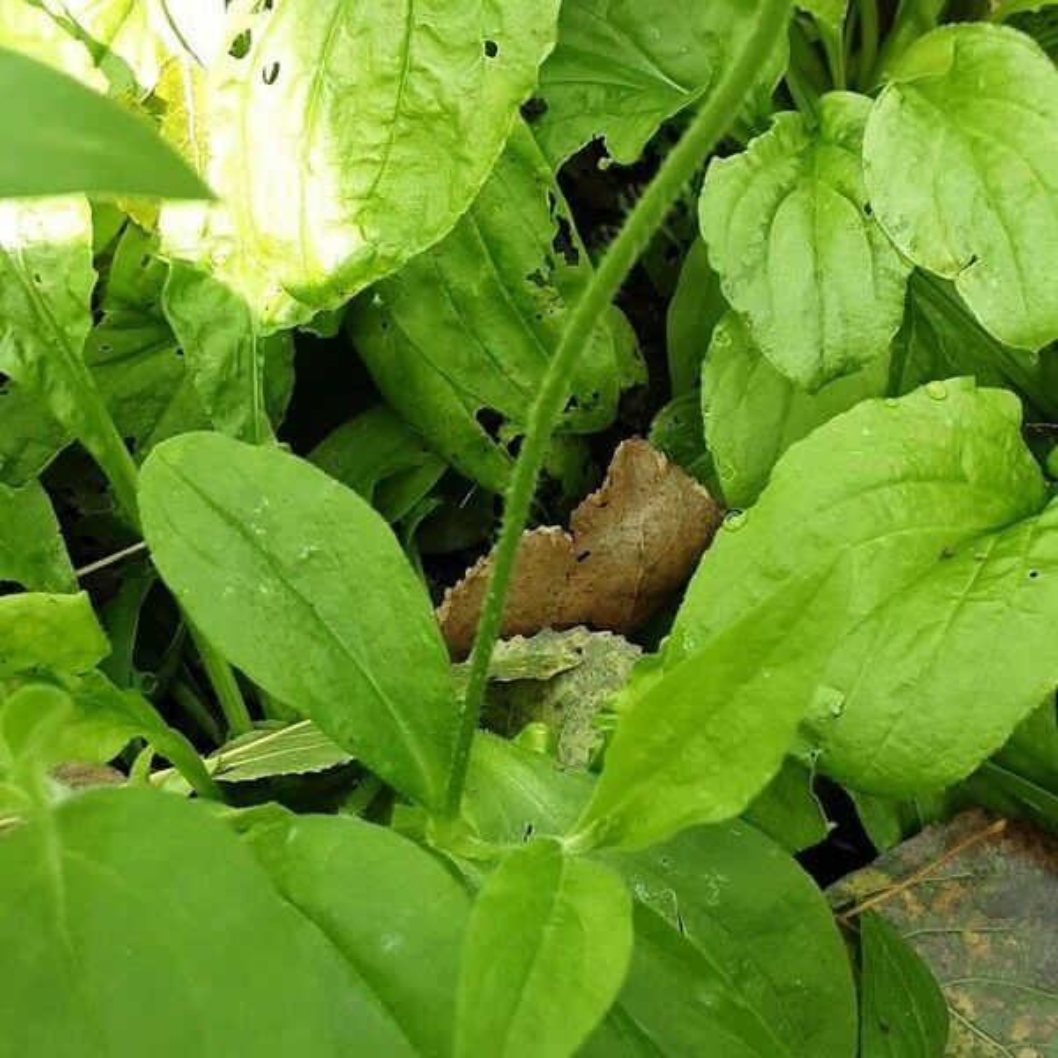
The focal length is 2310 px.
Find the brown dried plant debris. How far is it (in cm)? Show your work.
Position in the image: (596, 556)
Opposite edges: (445, 640), (706, 492)
Size in the image = sqrt((706 - 445)**2 + (640 - 492)**2) = 300 px
Real size ~ 5.8 cm
Distance = focal length * real size / size in the image = 2310 * 5.8 / 300 = 44.7 cm
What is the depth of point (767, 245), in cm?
41.9
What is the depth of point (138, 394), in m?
0.45
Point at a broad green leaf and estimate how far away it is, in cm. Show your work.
Position in the image: (304, 600)
Opposite edges: (166, 441), (448, 762)
Size in the image = sqrt((448 - 166)**2 + (762 - 441)**2) = 427 px
Real size ~ 6.6 cm
Distance = focal length * real size / size in the image = 2310 * 6.6 / 427 = 35.7 cm
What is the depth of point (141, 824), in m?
0.31
